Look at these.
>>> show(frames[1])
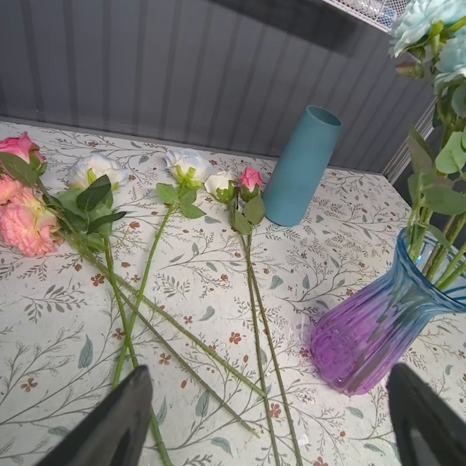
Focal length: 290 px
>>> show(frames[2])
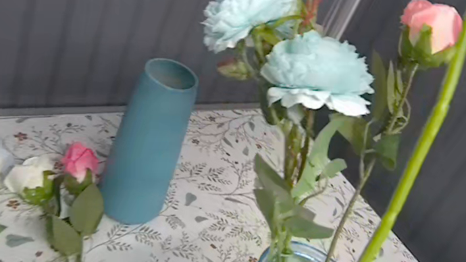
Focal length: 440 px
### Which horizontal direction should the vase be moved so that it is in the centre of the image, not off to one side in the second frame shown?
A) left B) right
B

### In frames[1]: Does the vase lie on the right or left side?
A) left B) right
B

